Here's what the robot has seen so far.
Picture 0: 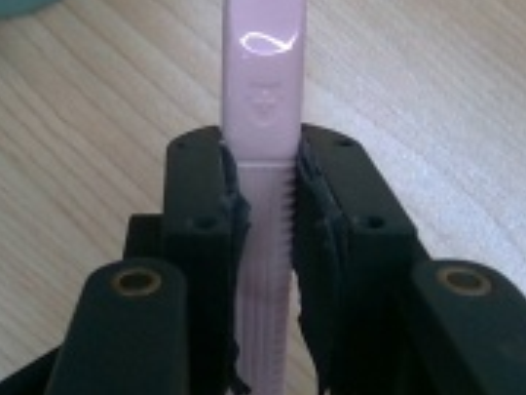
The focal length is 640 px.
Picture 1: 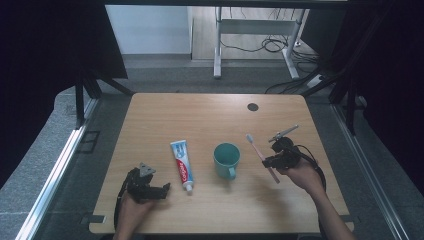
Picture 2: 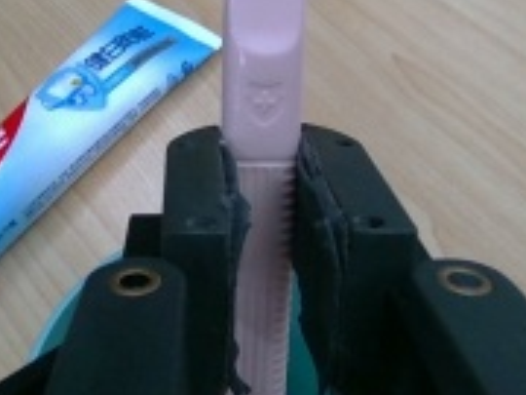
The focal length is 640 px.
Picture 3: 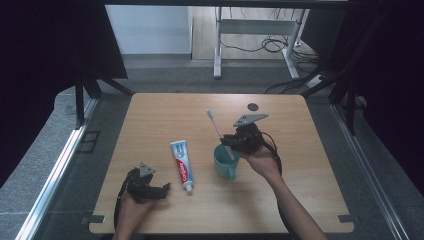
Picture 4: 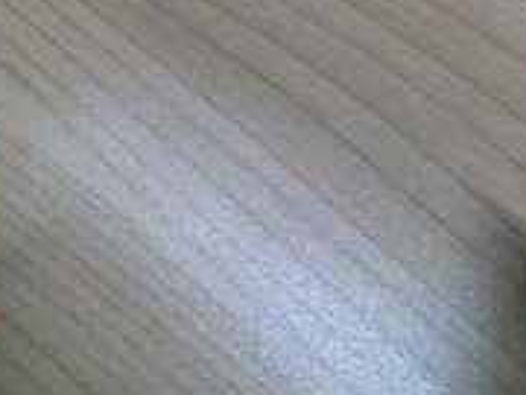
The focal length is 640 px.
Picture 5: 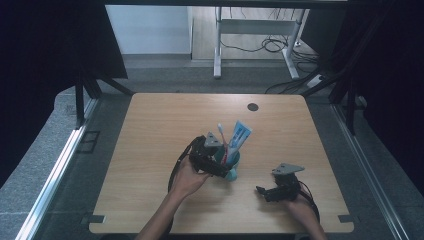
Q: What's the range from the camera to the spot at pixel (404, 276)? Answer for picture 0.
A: The depth is 7.8 cm.
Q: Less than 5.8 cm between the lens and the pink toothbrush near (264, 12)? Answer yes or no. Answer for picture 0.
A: No
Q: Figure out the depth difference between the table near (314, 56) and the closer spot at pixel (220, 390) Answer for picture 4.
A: Approximately 2.4 cm.
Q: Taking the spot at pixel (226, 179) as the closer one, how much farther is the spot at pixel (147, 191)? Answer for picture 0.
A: About 9.3 cm further away.
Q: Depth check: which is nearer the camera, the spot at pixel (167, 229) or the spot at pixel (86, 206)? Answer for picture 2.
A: The spot at pixel (167, 229) sits closer.
